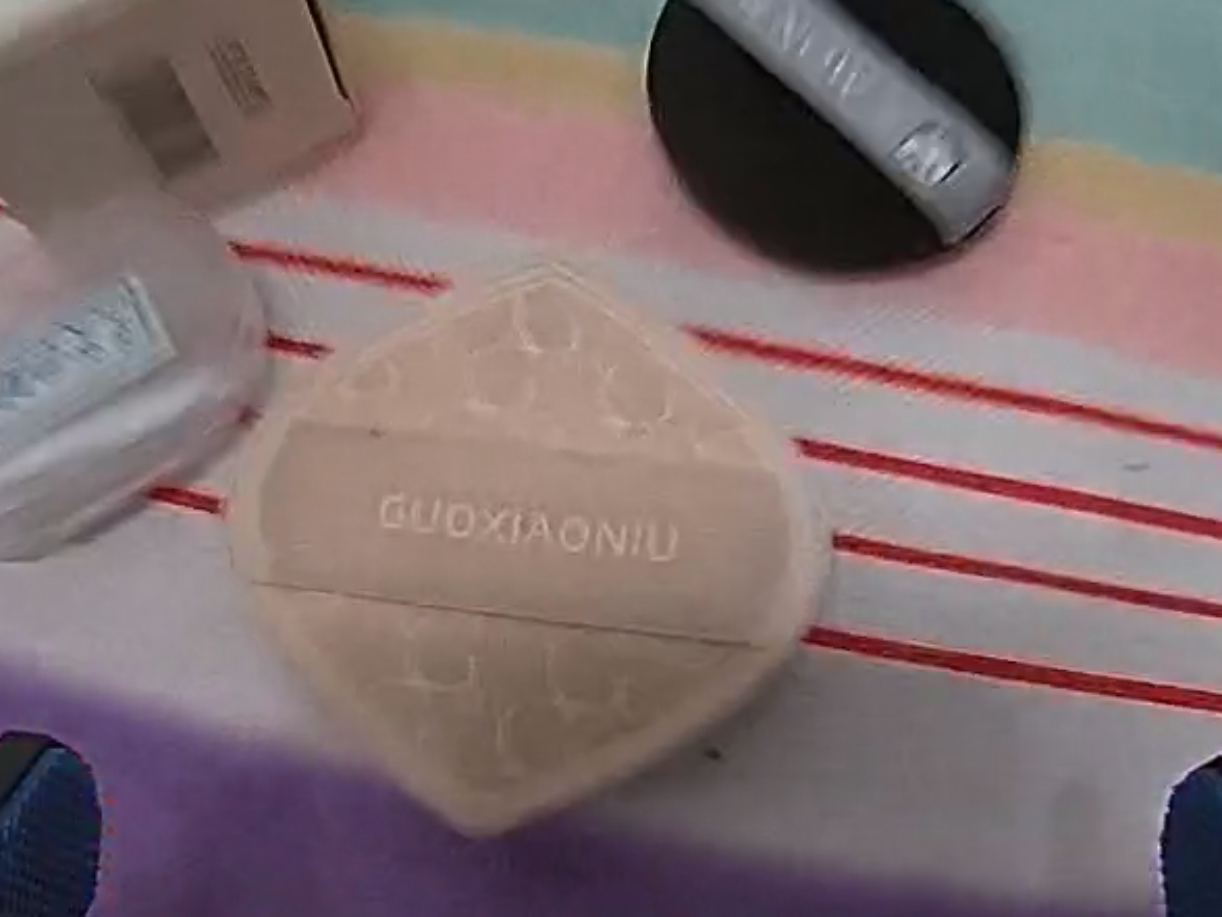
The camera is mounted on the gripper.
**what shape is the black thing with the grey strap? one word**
round

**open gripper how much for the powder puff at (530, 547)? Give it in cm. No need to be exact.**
6 cm

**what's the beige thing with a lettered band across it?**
a powder puff

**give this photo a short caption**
makeup puffs on a striped cloth

